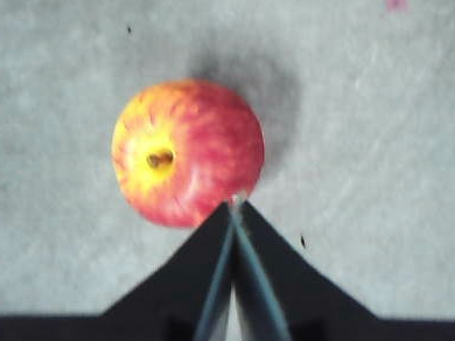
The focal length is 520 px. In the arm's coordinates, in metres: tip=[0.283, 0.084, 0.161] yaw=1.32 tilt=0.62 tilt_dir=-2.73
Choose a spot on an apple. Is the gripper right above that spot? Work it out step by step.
Apple: at (187, 144)
Going straight down, the gripper lands at: (352, 192)
Offset right in the picture ≈ -0.061 m
Offset up in the picture ≈ 0.022 m
Picture right, in the arm's axes = (cos(yaw), sin(yaw)) = (cos(1.32), sin(1.32)) = (0.248, 0.969)
Picture up, in the arm's axes = (-sin(yaw), cos(yaw)) = (-0.969, 0.248)
Move = offset right · picture right + offset up · picture up = -0.061 · (0.248, 0.969) + 0.022 · (-0.969, 0.248) = (-0.036, -0.054) m
Goal = tip + move = (0.283, 0.084) + (-0.036, -0.054) = (0.247, 0.030) m
Distance to move = √((-0.036)² + (-0.054)²) = 0.065 m
Lined up (within 0.02 m)? 0.065 ≥ 0.02, so no
